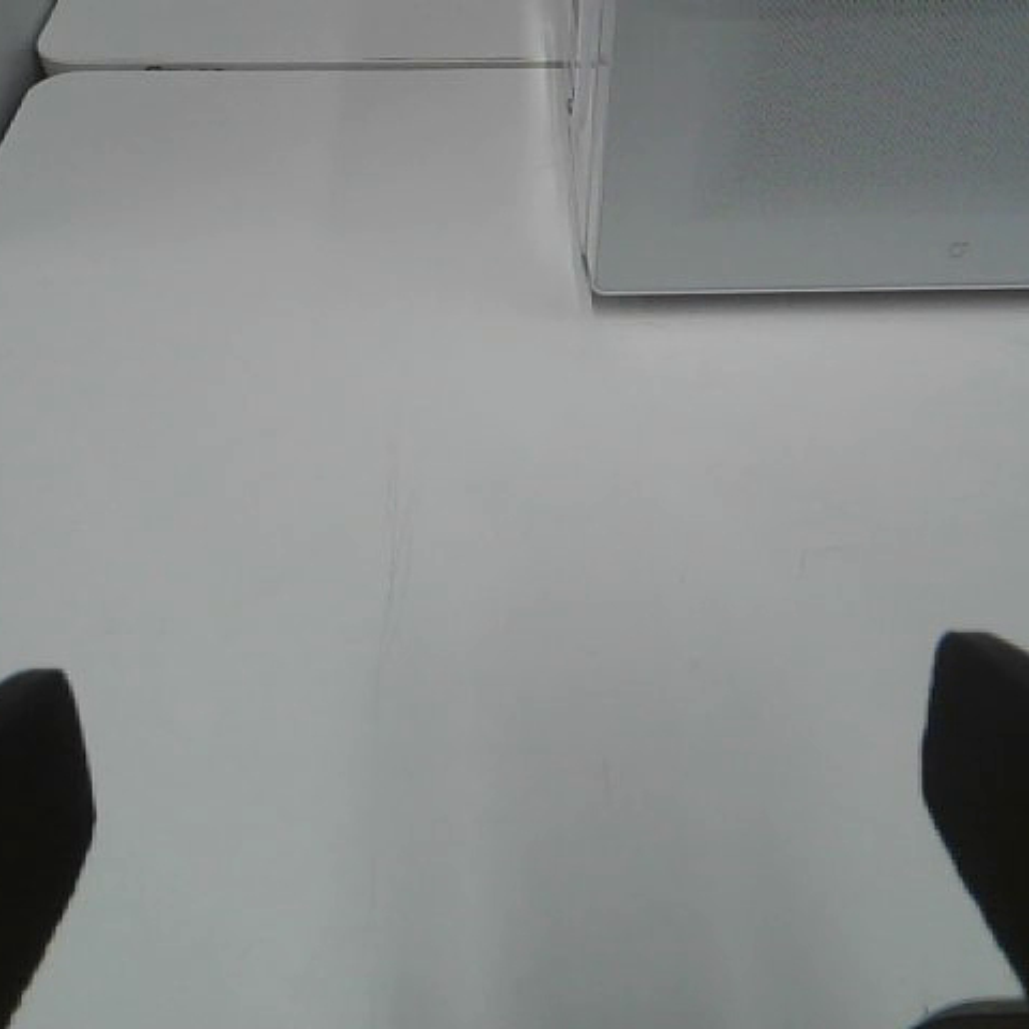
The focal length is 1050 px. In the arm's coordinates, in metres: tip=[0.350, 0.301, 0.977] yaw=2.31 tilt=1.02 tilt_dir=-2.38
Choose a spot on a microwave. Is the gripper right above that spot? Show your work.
Microwave: pixel (766, 144)
Going straight down, the gripper lands: below the picture
Offset right in the picture: about 0.110 m
Offset up in the picture: about 0.349 m
Picture right, in the arm's axes = (cos(yaw), sin(yaw)) = (cos(2.31), sin(2.31)) = (-0.674, 0.739)
Picture up, in the arm's axes = (-sin(yaw), cos(yaw)) = (-0.739, -0.674)
Move = offset right * picture right + offset up * picture up = 0.110 * (-0.674, 0.739) + 0.349 * (-0.739, -0.674) = (-0.332, -0.154) m
New position = tip + move = (0.350, 0.301) + (-0.332, -0.154) = (0.018, 0.147) m
Length of the move = sqrt((-0.332)^2 + (-0.154)^2) = 0.366 m
Lined up (within 0.02 m)? 0.366 >= 0.02, so no
